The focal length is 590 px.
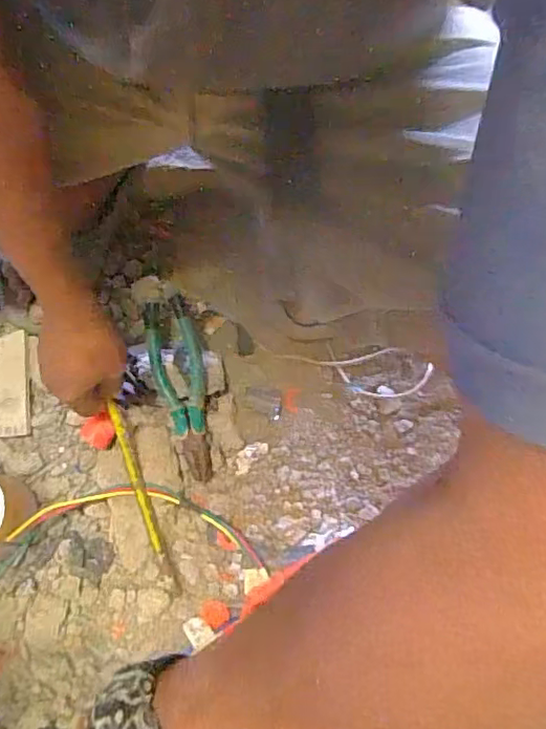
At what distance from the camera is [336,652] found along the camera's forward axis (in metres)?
0.205

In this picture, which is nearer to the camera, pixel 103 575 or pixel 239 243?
pixel 103 575

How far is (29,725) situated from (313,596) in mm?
523

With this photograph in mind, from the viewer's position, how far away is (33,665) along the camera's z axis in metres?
0.597

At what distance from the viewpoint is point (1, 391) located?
640 mm

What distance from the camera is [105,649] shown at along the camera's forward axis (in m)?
0.609

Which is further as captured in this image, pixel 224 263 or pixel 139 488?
pixel 224 263

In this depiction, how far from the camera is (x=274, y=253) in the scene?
68.9 cm

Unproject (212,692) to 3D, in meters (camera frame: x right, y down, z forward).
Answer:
(-0.027, 0.138, 0.256)

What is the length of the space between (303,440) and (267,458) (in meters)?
0.047

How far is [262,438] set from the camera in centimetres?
66.4

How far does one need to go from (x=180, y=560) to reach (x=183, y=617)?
0.055 meters

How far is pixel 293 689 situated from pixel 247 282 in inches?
20.68

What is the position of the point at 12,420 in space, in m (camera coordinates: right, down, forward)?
(-0.296, 0.061, 0.637)

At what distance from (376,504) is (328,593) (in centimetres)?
45.6

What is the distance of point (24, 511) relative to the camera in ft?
2.076

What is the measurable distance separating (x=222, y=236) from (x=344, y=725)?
0.565 meters

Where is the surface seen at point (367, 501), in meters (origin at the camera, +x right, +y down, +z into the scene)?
(0.098, 0.146, 0.659)

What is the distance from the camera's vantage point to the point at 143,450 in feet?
2.100

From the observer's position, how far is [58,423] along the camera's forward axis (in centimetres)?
65.1
